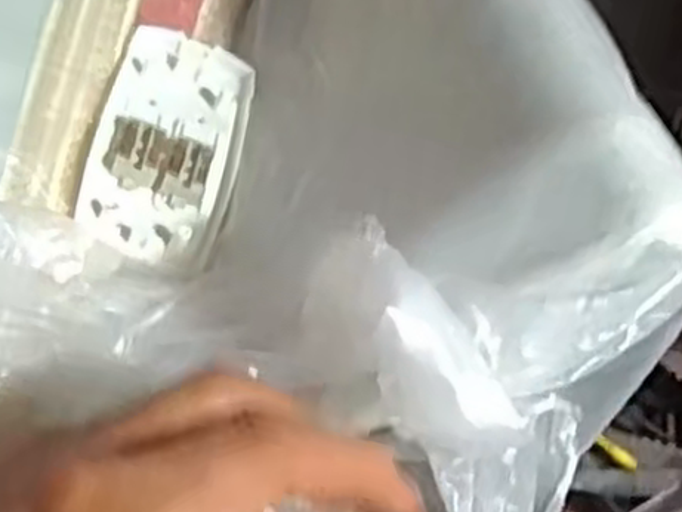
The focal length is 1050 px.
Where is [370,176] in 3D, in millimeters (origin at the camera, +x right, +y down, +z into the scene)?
(10, -27, 355)

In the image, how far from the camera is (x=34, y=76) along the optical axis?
375mm

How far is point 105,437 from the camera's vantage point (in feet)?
0.856

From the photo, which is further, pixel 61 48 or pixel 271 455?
pixel 61 48

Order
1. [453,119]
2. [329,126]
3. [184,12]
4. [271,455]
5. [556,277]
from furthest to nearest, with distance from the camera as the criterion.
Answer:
[184,12], [329,126], [453,119], [556,277], [271,455]

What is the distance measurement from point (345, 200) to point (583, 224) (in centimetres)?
8.6

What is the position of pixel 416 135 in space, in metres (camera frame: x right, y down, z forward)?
(0.024, -0.040, 0.349)

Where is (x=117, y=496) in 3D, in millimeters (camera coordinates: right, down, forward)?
(-52, 56, 239)

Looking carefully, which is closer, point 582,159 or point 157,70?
point 582,159

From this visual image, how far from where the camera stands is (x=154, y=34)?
1.396ft

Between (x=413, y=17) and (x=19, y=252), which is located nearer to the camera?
(x=19, y=252)

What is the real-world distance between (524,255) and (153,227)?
14.1cm

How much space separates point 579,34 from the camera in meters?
0.332

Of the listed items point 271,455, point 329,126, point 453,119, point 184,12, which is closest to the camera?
point 271,455

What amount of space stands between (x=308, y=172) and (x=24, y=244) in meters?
0.106

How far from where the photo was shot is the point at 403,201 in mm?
339

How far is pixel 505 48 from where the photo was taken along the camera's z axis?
0.336 m

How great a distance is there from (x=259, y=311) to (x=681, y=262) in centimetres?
12.9

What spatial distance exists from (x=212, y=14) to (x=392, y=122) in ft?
0.434

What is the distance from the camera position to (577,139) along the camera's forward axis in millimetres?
315

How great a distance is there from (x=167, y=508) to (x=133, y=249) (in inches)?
5.64

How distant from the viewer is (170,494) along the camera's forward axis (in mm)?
243

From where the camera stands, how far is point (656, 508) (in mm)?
348
